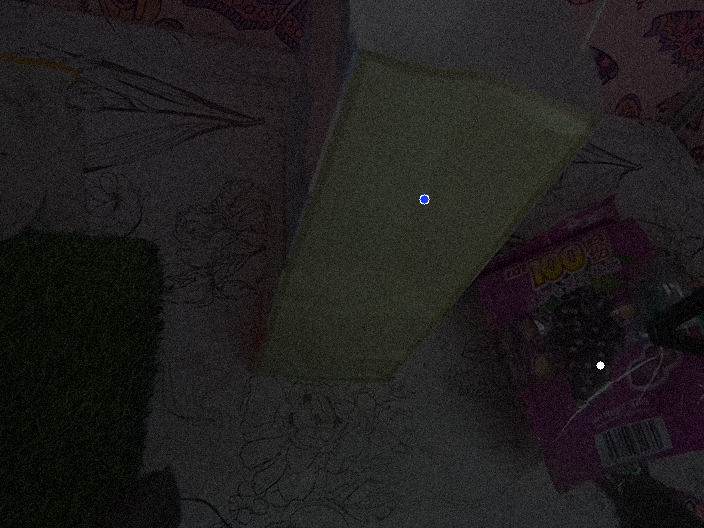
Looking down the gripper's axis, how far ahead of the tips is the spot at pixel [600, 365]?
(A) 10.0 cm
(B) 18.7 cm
(B)
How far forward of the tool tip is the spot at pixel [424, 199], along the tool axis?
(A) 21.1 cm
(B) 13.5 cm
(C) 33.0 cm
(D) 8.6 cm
(B)
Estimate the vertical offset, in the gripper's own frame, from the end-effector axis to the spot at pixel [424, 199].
Up: 1.0 cm
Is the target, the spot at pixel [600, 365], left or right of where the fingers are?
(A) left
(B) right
(B)
